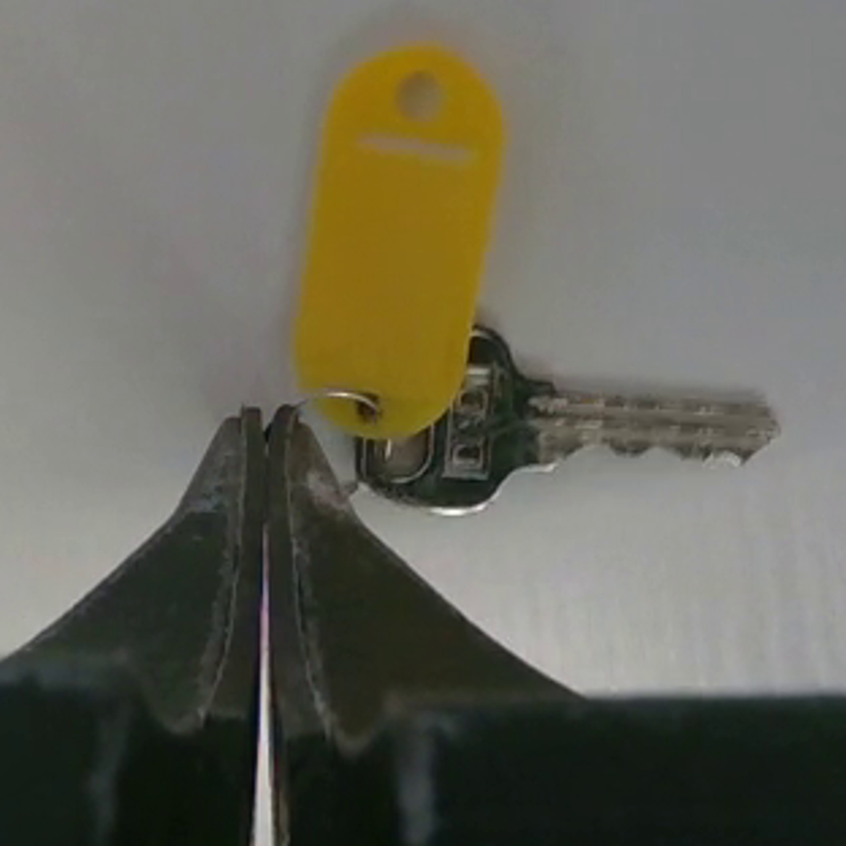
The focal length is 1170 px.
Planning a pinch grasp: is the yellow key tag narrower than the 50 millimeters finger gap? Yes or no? yes
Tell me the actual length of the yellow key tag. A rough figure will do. approximately 50 millimeters
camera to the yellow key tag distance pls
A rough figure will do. approximately 142 millimeters
